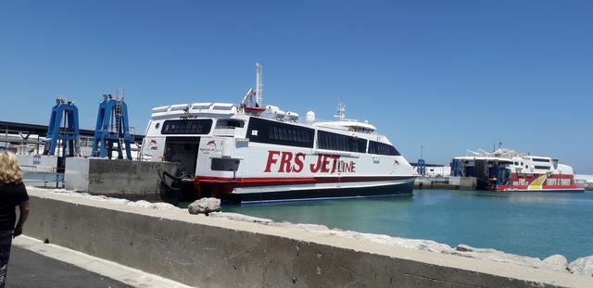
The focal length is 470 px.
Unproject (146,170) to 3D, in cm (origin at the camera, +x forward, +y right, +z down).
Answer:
(2406, -765, 137)

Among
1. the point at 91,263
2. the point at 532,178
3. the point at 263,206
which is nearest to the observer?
the point at 91,263

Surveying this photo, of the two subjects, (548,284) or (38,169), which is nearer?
(548,284)

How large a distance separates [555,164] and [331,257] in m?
85.8

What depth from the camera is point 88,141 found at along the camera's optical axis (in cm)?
7700

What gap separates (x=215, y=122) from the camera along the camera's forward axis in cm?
2594

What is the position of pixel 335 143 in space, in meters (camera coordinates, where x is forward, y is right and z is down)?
(33.69, 2.82, -0.07)

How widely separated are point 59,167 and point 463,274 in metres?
27.4

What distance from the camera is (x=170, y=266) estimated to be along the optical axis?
204 inches

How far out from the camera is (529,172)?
73.9 meters

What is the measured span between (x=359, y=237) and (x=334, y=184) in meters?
22.1

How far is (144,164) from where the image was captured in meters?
24.0

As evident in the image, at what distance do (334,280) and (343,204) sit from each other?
28.7 metres

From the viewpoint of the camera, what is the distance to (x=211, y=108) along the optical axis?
26438mm

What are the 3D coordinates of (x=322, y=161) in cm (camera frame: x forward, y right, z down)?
(3238, 182, 121)

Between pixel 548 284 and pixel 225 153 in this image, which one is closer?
pixel 548 284

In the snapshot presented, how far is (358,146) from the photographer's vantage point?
36406mm

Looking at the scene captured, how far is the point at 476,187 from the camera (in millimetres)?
73812

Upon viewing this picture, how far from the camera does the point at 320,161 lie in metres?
32.1

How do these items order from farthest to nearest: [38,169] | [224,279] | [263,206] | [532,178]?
[532,178], [38,169], [263,206], [224,279]

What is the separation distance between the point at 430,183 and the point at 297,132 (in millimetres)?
45808

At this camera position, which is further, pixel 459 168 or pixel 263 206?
pixel 459 168

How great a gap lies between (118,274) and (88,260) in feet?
2.86
